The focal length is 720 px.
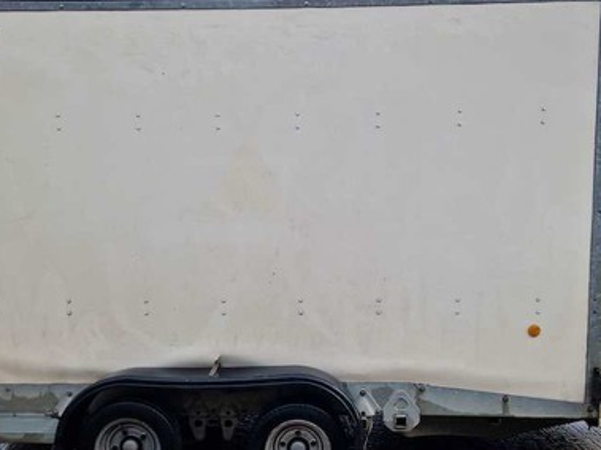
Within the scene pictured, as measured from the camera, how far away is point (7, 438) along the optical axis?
168 inches

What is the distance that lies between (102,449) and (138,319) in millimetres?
823

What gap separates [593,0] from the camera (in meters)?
4.22

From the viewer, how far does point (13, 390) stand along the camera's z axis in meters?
4.39

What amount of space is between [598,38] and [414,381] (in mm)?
2287

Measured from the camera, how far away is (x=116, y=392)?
4.28 meters

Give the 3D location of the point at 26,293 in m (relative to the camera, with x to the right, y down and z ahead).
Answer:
(-1.66, 0.42, 4.37)

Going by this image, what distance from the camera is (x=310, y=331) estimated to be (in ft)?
14.3

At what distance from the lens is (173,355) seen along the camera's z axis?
14.3ft

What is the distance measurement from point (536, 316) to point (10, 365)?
3.21 m

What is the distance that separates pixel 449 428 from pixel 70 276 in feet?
8.39

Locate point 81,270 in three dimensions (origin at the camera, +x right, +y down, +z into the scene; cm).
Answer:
(-132, 28, 436)

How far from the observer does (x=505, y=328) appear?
433 cm

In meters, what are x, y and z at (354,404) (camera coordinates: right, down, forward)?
(0.33, 1.09, 4.34)

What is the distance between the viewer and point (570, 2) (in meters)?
4.23

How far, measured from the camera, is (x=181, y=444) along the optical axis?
14.3ft

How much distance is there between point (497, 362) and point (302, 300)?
4.08 ft

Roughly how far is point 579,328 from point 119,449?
2884 mm
